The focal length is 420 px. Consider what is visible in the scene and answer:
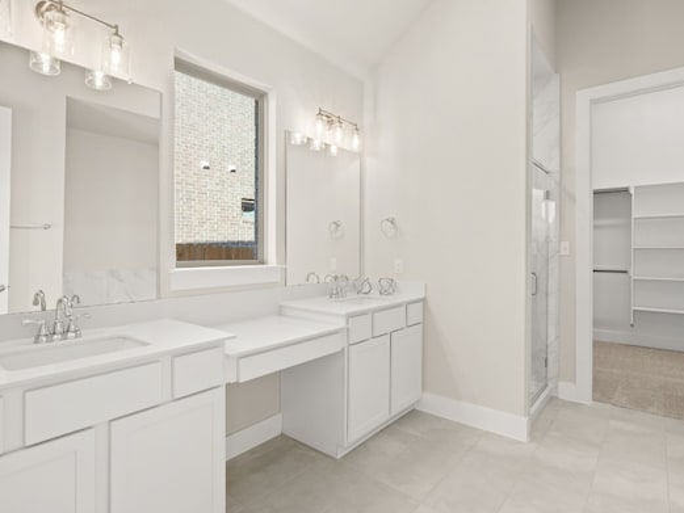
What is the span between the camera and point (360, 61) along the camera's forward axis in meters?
3.34

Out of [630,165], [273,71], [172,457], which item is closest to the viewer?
[172,457]

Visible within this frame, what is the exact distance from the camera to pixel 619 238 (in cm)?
536

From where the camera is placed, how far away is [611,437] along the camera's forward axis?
287cm

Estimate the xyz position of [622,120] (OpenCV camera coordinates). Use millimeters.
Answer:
(3291, -1609, 5124)

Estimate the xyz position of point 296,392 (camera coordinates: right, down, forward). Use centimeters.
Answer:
(-30, 87, 267)

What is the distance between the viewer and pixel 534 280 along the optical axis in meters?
3.23

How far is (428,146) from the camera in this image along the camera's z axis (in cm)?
315

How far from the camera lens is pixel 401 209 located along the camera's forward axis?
3322 mm

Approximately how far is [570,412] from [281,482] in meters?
2.29

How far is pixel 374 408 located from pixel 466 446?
0.61m

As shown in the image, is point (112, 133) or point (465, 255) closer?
point (112, 133)

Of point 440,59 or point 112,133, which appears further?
point 440,59

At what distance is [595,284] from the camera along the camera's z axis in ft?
18.2

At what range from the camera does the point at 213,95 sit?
96.7 inches

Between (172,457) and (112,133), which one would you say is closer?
(172,457)

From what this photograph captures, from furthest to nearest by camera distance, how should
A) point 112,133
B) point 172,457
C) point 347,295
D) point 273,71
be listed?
point 347,295
point 273,71
point 112,133
point 172,457

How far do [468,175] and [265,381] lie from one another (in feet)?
6.40

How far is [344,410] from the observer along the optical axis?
2.43m

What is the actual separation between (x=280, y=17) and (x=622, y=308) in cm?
519

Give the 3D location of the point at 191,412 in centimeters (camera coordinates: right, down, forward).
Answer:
(-59, 60, 160)

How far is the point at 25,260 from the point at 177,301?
719 millimetres

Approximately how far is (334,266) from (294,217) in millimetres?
563
